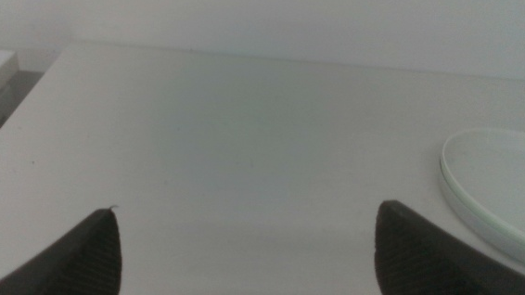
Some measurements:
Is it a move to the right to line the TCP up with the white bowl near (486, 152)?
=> Yes
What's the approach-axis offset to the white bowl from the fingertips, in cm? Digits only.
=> 32.0
